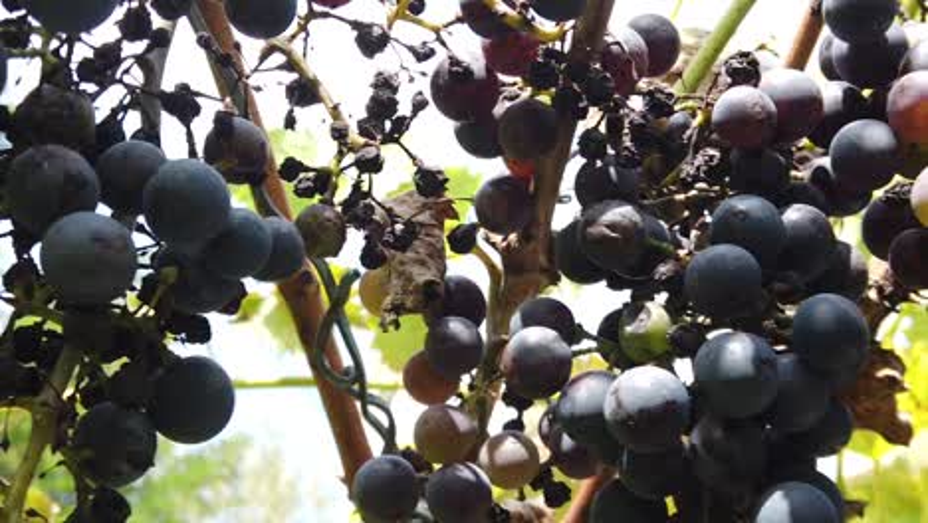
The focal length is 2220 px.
The estimated depth of the curled dry leaf at (x=419, y=258) from the camera is 0.44 meters.
Along the camera's viewing axis, the black grape at (x=88, y=258) is 0.35 meters out.
